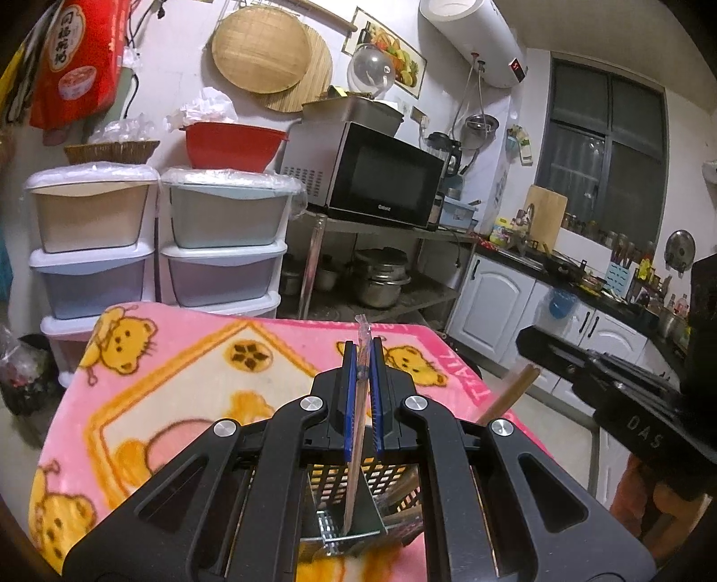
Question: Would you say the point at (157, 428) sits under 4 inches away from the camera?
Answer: No

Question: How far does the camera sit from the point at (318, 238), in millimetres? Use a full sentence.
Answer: In this image, the depth of the point at (318, 238) is roughly 728 millimetres.

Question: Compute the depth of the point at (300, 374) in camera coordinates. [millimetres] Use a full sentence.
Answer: The point at (300, 374) has a depth from the camera of 458 millimetres.

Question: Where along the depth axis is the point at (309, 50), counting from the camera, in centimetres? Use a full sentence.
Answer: From the viewpoint of this photo, the point at (309, 50) is 74.8 centimetres away.

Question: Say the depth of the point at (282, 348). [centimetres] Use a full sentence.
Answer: Along the camera's viewing axis, the point at (282, 348) is 51.8 centimetres out.

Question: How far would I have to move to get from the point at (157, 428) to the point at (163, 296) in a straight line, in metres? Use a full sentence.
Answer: A straight line from the point at (157, 428) to the point at (163, 296) would be 0.417 metres long.

